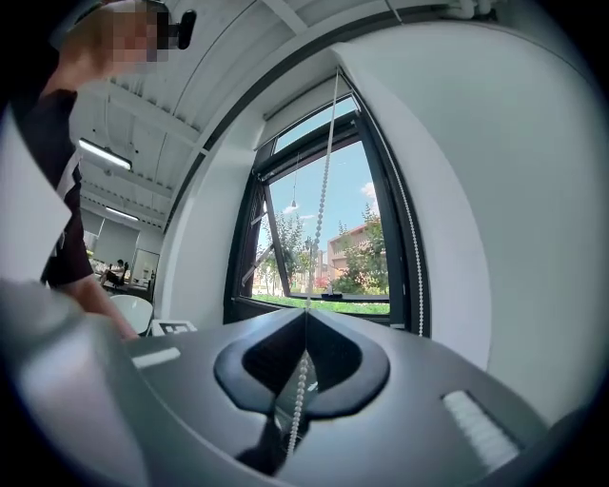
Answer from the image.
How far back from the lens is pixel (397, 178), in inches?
Around 12 inches

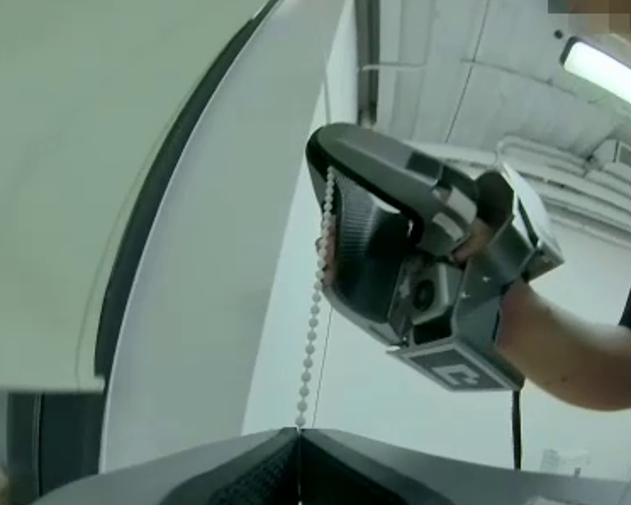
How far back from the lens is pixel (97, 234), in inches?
Around 11 inches

